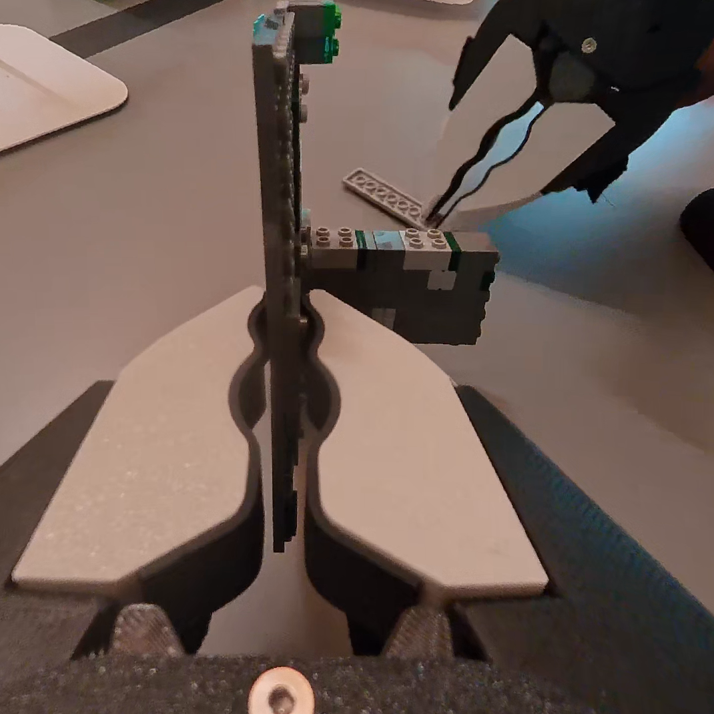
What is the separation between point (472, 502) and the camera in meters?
0.077

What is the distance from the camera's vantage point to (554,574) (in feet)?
0.229

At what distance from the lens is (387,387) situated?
9.6 cm

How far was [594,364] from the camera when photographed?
266 mm

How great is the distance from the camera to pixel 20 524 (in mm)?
65

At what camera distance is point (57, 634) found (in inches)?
2.19

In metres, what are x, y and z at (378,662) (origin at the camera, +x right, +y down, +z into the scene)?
(0.002, 0.030, 0.055)

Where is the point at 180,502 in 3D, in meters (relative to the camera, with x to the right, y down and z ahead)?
(-0.024, 0.020, 0.071)

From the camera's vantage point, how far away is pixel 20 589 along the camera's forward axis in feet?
0.193

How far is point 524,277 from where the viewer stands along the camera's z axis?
29.8 cm

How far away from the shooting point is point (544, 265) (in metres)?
0.307
